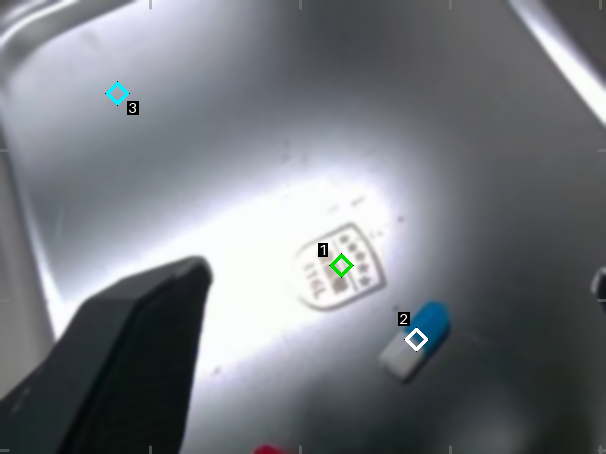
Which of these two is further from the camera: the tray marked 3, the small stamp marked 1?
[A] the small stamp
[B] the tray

[B] the tray

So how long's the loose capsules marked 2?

0.020 m

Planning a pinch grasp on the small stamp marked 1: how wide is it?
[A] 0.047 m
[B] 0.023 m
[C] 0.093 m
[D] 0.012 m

[B] 0.023 m

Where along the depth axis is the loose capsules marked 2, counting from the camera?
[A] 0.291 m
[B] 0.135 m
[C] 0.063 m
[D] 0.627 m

[B] 0.135 m

